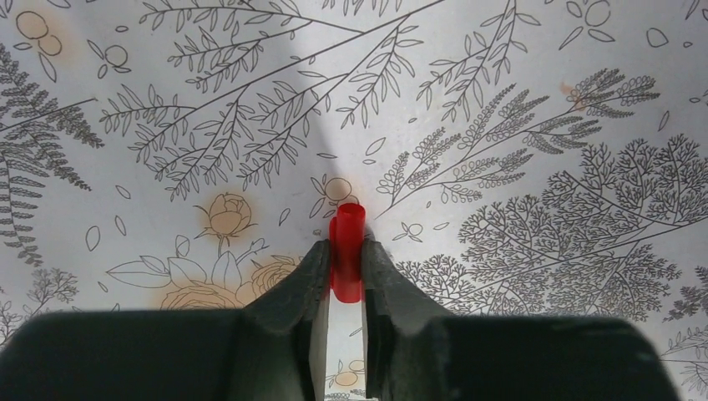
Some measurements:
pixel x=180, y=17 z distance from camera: 11.2cm
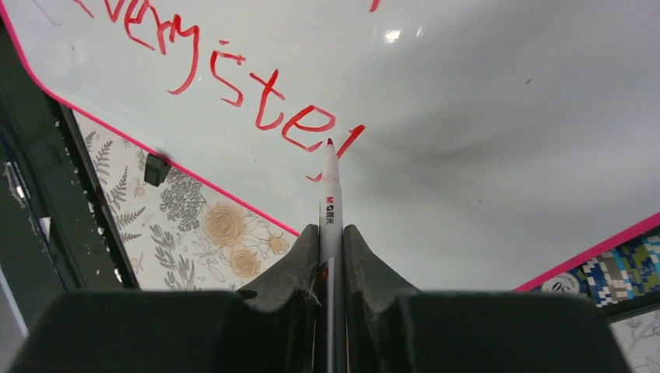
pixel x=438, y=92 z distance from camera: 15.8cm
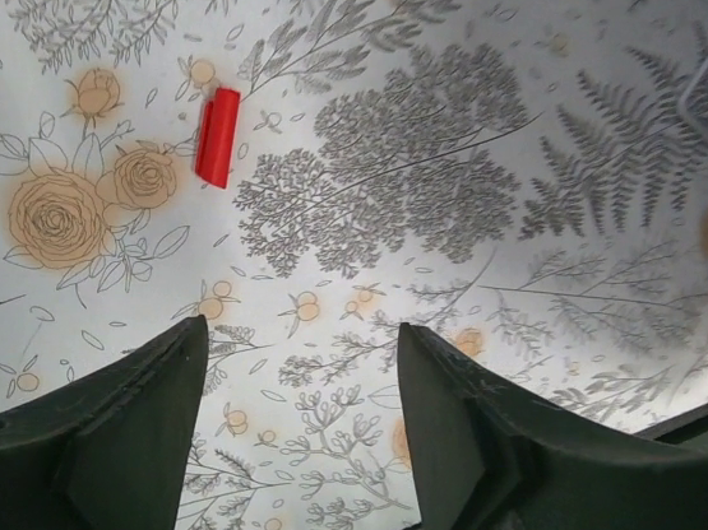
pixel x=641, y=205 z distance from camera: 31.9cm
